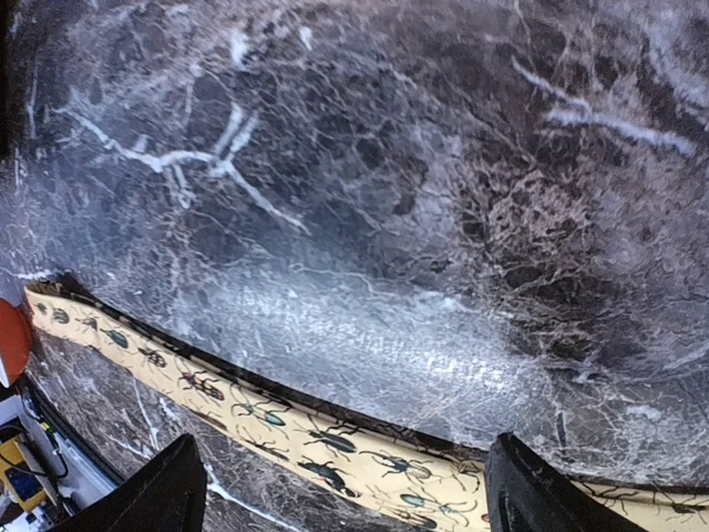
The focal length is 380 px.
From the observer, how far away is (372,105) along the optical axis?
0.113 m

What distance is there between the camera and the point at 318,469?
159 mm

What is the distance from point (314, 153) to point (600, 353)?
0.386 feet

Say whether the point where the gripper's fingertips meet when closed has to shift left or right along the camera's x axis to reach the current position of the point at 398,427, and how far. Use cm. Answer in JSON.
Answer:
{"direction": "right", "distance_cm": 2.2}

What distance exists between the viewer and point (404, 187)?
116mm

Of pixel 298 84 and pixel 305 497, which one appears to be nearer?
pixel 298 84

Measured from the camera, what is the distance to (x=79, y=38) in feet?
0.562

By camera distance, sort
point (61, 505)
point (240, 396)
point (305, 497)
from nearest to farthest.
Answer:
point (240, 396), point (305, 497), point (61, 505)

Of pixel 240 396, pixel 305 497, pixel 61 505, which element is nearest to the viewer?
pixel 240 396

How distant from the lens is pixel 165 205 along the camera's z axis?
6.56 inches

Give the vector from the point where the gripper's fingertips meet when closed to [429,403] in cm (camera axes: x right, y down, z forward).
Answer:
(3.2, -0.1, 4.0)

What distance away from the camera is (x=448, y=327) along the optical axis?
12.3 cm

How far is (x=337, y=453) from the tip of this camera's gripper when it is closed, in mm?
63

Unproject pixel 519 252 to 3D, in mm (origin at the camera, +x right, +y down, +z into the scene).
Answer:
(53, -4, 106)

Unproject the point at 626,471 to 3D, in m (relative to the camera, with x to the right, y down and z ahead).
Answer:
(0.110, 0.080, 0.104)

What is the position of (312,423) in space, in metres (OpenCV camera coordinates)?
(-0.013, 0.066, 0.150)

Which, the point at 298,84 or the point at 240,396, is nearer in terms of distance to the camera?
the point at 298,84

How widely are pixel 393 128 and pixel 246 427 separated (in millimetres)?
147

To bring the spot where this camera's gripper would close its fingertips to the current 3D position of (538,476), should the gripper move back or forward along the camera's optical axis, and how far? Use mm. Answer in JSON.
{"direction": "back", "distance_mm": 26}

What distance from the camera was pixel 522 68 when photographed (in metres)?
0.090

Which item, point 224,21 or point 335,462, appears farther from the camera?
point 335,462

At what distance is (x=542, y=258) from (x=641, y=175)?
0.132ft

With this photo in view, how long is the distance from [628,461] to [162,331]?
0.768 ft

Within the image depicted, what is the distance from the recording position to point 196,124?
0.146m

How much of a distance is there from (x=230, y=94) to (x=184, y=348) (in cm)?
13.2

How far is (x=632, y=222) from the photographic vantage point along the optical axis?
0.289ft

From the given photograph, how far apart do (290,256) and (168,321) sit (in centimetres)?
9.5
